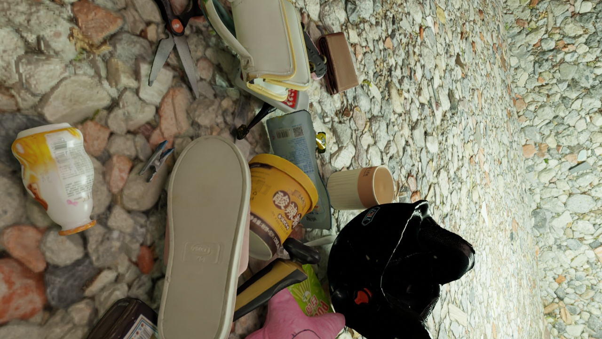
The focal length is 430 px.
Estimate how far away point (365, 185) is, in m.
0.808
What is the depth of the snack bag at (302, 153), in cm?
69.2
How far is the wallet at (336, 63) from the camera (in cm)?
90.0
